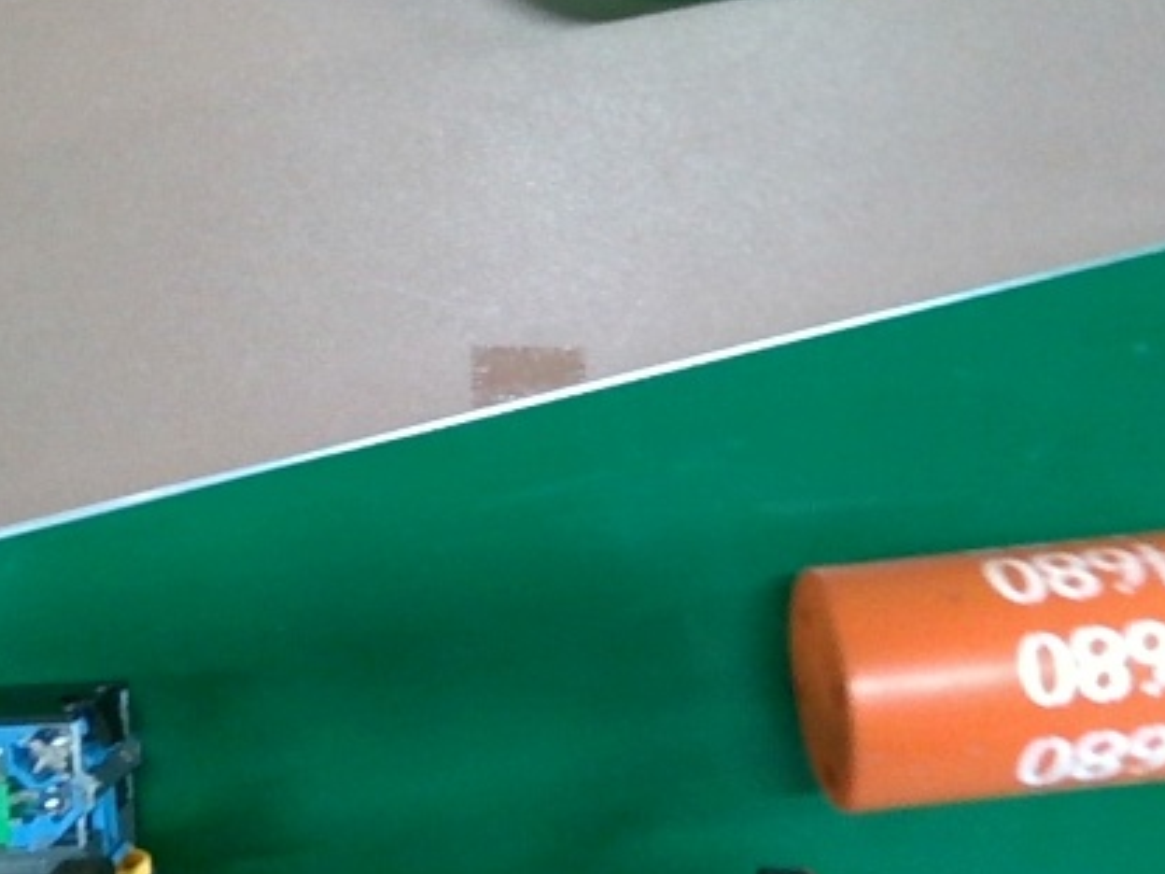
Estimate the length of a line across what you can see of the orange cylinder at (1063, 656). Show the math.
Actual size ~ 4.3 cm
Endpoints: (1053, 543), (1076, 786)
Size in pixels = sqrt((1076 - 1053)**2 + (786 - 543)**2) = 244 px
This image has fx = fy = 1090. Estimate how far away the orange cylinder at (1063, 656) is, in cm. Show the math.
Distance from the camera = focal length * actual size / size in pixels = 1090 * 4.3 / 244 = 19.2 cm
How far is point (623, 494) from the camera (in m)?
0.212
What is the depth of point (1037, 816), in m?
0.218
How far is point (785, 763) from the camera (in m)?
0.217
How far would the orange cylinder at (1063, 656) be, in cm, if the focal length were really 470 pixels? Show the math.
Distance from the camera = focal length * actual size / size in pixels = 470 * 4.3 / 244 = 8.3 cm
